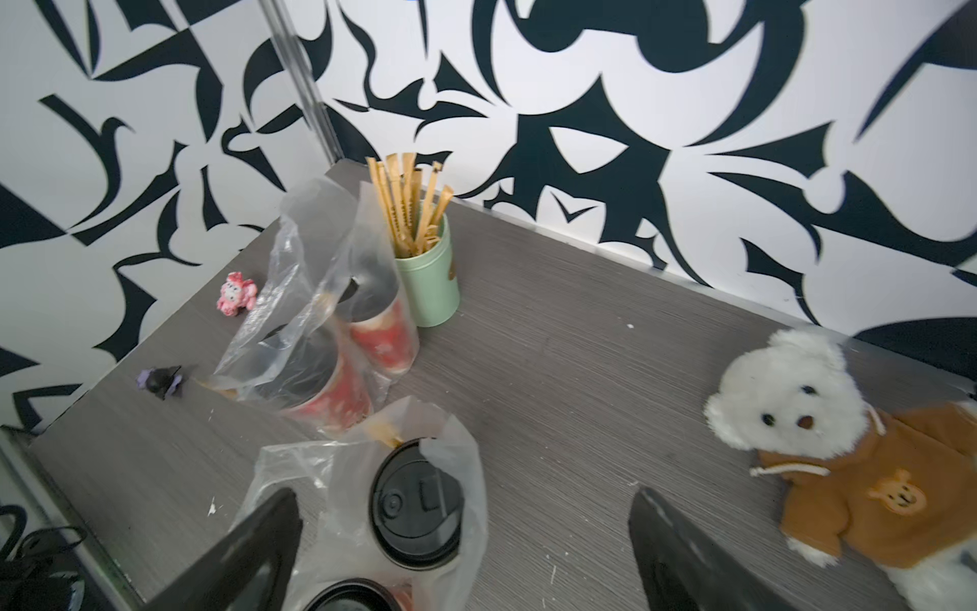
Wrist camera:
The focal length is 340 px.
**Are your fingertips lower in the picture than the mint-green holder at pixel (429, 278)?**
Yes

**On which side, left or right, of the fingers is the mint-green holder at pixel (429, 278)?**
Left

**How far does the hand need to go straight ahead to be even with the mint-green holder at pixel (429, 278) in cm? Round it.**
Approx. 36 centimetres

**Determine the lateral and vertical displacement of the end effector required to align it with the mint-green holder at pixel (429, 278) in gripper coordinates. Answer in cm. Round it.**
6 centimetres left, then 8 centimetres down

